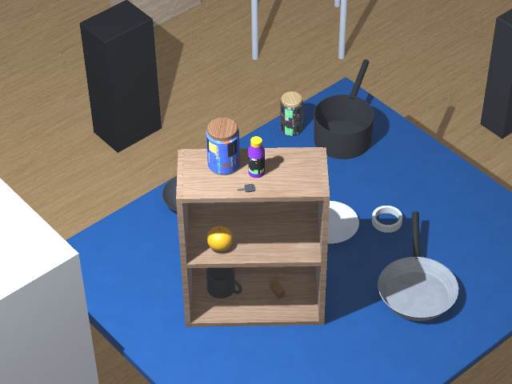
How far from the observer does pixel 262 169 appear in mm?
3475

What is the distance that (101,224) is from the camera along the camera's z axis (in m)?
4.111

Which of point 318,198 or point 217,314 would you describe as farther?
point 217,314

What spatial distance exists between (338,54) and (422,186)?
162.5cm

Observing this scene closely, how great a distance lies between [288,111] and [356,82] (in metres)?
0.270

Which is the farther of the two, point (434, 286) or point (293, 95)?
point (293, 95)

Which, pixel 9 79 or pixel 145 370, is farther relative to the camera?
pixel 9 79

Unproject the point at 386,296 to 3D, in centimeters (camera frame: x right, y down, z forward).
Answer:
(38.9, 31.3, 388.0)

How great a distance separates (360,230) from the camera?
4081 mm

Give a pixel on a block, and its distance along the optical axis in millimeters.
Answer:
(277, 289), 3856 millimeters

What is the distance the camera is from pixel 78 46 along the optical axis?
5.777 m

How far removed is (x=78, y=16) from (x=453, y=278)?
270.8 centimetres

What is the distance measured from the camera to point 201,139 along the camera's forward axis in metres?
5.335

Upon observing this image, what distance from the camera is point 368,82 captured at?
558.3cm

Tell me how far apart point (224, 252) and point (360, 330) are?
1.584 ft

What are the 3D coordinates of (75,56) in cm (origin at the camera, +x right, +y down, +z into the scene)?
(-79.8, -60.0, 572.9)

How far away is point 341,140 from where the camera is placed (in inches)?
167.42

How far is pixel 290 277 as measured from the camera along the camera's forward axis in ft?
12.874
